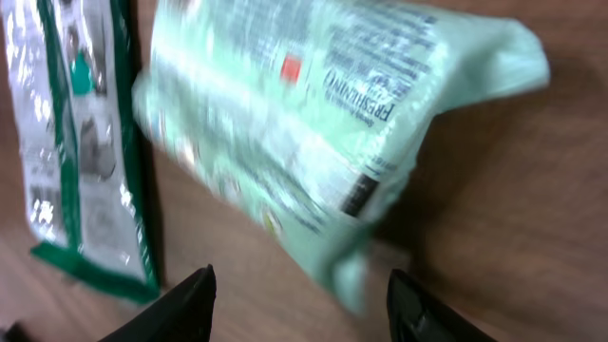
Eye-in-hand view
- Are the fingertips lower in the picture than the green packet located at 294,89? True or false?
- True.
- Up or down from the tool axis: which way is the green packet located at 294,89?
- For pointing at the green packet located at 294,89, the required vertical shift in the tool frame is up.
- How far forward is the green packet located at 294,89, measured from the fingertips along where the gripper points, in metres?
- Along where the gripper points, the separation between its tips and the green packet located at 294,89 is 0.017 metres.
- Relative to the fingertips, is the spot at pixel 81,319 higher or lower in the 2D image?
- In the 2D image, the spot at pixel 81,319 appears lower than the fingertips.
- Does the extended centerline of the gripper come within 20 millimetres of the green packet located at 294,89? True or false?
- False
